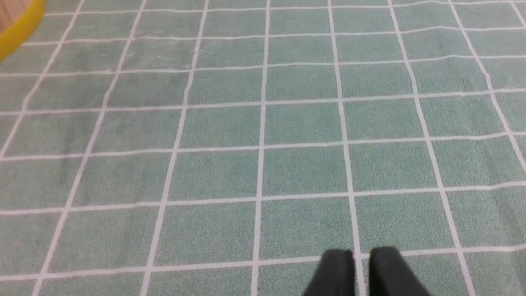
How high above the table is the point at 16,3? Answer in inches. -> 1.0
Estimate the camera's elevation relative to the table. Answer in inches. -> 8.5
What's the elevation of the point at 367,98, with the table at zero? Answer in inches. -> 0.0
